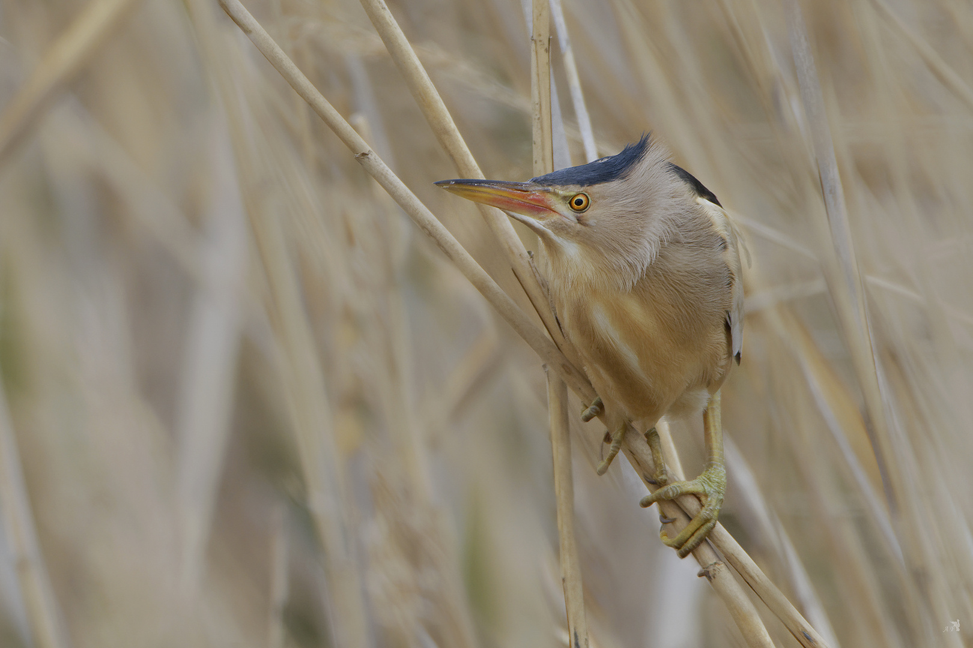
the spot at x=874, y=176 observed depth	59.9 cm
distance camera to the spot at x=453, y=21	57.6 cm
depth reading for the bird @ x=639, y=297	44.0 cm
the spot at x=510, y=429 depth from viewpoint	62.6 cm
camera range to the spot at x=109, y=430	56.4 cm
